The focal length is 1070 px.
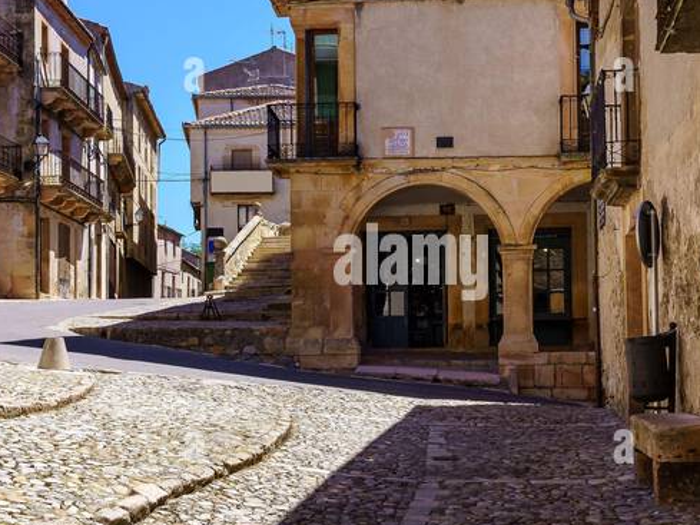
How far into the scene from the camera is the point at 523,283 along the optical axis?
68.1 feet

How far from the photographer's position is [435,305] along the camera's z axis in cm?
2577

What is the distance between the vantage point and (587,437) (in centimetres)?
1168

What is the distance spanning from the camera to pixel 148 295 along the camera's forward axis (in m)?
55.2

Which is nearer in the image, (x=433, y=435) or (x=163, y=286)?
(x=433, y=435)

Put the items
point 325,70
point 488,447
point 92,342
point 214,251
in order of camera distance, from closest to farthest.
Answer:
point 488,447, point 92,342, point 325,70, point 214,251

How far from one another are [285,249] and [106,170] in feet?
45.4

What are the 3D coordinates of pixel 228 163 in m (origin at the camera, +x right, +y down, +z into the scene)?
(-5.61, -4.55, 50.64)

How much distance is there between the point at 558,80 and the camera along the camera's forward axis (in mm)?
21501

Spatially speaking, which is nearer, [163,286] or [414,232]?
[414,232]

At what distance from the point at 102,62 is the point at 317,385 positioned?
31.1 meters

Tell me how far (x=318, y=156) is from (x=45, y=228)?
16522 mm

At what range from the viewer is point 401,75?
21.7 metres

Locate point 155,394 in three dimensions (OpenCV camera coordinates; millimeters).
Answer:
(-2196, 1508, 12194)

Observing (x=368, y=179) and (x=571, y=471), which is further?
(x=368, y=179)

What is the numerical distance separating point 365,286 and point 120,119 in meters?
26.6

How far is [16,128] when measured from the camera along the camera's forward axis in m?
34.5

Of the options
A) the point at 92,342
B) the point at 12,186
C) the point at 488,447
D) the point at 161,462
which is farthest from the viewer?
the point at 12,186

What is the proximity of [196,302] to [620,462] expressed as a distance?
18866mm

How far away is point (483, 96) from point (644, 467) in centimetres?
1440

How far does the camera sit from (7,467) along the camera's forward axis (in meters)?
7.24

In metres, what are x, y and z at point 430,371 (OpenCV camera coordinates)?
(1.51, 2.04, 19.73)

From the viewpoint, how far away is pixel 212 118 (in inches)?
2042
